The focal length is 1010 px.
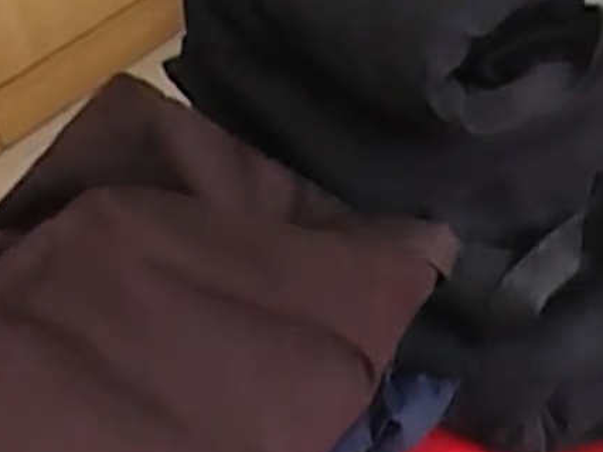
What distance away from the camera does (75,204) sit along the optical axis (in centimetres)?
71.4

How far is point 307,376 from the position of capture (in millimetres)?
675

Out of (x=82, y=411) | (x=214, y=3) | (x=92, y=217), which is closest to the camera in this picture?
(x=82, y=411)

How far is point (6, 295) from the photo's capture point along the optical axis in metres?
0.690

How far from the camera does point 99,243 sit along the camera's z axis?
2.237 ft

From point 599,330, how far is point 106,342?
37.0cm

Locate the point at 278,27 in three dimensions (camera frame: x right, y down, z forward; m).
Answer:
(-0.017, -0.147, 0.743)

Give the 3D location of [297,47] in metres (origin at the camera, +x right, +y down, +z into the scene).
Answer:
(-0.003, -0.131, 0.738)

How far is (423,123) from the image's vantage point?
0.717m

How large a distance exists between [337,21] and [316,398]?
0.255 meters

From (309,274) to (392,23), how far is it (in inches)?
6.91

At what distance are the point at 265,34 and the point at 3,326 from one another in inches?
11.15

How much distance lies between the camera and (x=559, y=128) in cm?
76.0

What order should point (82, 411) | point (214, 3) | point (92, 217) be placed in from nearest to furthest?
point (82, 411), point (92, 217), point (214, 3)

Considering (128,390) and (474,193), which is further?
(474,193)

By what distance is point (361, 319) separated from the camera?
68.4 cm

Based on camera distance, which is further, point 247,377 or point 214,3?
point 214,3

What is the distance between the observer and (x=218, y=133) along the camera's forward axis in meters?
0.766

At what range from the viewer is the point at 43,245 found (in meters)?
0.697

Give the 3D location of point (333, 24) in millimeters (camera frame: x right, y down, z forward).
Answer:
(22, -139, 692)

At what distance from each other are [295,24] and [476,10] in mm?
129

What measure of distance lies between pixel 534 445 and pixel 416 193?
218 mm

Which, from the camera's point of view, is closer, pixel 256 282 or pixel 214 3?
pixel 256 282
